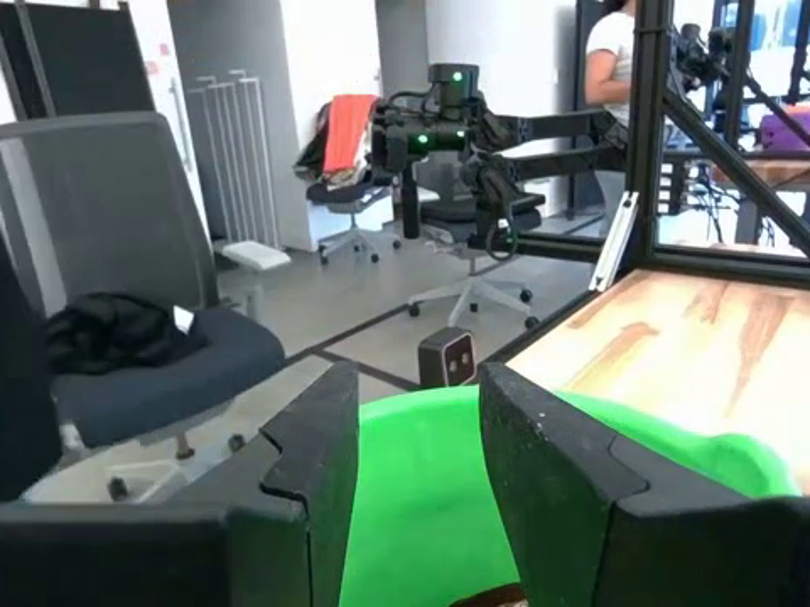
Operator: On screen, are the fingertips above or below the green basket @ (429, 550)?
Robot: above
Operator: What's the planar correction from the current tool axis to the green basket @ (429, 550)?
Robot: right 0.009 m, down 0.119 m
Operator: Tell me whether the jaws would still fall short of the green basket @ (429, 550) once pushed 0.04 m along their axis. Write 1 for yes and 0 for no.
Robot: 1
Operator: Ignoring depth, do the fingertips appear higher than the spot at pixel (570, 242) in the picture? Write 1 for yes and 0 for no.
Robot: 0
